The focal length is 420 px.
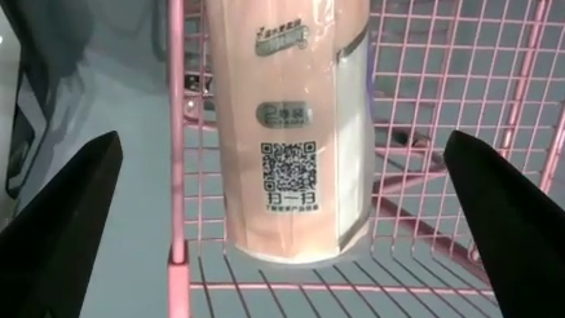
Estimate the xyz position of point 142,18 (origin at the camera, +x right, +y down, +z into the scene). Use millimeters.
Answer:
(-272, -272, 799)

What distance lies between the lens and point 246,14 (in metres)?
0.18

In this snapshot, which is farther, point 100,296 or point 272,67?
point 100,296

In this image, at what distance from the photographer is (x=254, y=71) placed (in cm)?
19.3

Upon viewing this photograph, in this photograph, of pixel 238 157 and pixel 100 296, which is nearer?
pixel 238 157

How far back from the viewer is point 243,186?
0.720 feet

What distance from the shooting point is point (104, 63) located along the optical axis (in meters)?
0.82

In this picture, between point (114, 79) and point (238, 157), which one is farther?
point (114, 79)

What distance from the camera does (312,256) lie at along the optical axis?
0.23 metres

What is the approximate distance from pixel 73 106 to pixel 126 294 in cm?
49.8

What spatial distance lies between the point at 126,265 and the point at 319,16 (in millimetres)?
972

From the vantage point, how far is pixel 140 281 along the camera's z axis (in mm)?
1035

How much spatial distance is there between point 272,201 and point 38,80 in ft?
2.35

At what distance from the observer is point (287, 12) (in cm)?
18.2

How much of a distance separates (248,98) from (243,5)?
4.2 cm

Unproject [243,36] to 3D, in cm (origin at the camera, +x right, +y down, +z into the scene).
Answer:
(-1.8, -5.5, 18.9)

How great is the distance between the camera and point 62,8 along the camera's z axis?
77.1 cm

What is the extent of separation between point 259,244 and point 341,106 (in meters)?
0.09

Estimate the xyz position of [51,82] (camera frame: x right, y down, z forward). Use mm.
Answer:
(-471, -157, 819)

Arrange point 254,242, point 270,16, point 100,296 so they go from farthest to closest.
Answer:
point 100,296 > point 254,242 > point 270,16

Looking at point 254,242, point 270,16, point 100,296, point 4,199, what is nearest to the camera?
point 270,16

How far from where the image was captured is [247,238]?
231 millimetres

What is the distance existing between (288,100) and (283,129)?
15 mm
